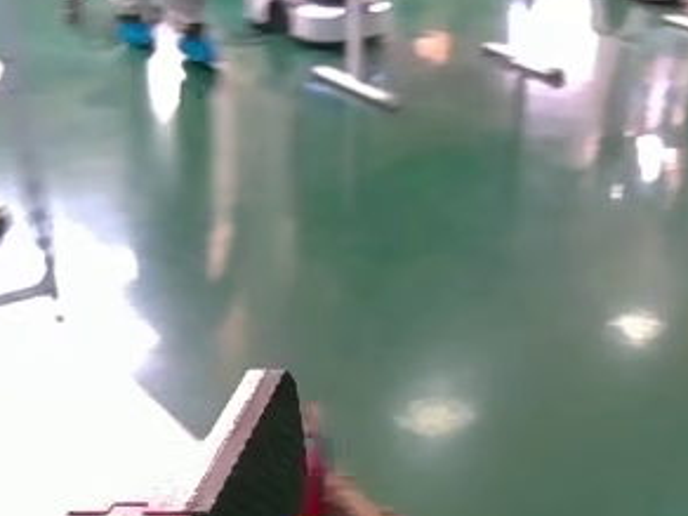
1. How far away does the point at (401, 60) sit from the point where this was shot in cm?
462
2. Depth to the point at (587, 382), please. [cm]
236
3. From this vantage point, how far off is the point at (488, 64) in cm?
462
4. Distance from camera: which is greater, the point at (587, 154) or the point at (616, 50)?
point at (616, 50)
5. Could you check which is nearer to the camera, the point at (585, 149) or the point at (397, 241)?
point at (397, 241)
